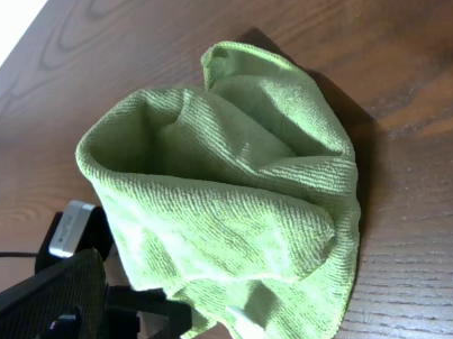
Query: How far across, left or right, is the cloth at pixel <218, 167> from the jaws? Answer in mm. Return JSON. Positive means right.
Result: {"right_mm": -30}
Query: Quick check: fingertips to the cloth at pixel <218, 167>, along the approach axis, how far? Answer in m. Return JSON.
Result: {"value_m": 0.094}
